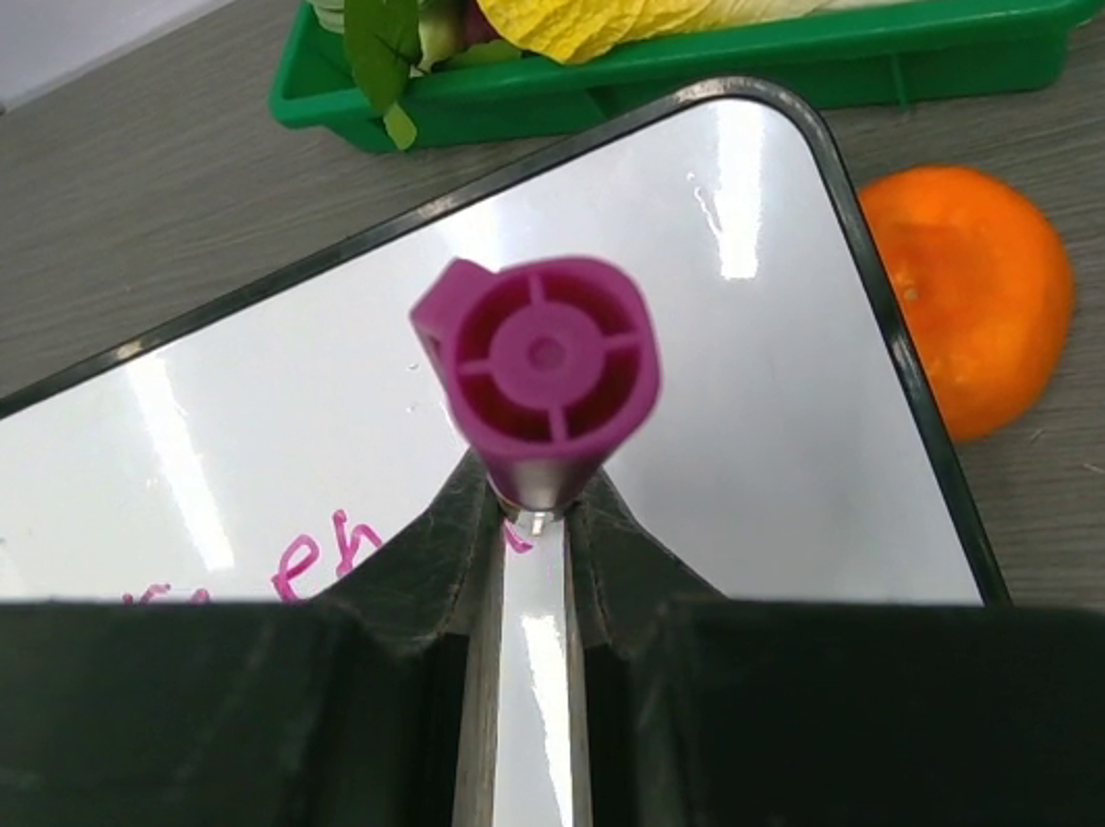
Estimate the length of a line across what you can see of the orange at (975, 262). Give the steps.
Real size ≈ 7.6 cm
Edges: (938, 166), (1032, 406)
Size in the image = √((1032 − 938)² + (406 − 166)²) = 258 px
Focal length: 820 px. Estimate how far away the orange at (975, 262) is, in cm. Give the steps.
Distance from the camera = focal length × real size / size in the image = 820 × 7.6 / 258 = 24.2 cm
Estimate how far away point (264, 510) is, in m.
0.222
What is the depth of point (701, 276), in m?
0.191
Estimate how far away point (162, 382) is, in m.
0.226
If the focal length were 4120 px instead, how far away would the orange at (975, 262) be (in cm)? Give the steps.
Distance from the camera = focal length × real size / size in the image = 4120 × 7.6 / 258 = 121.4 cm
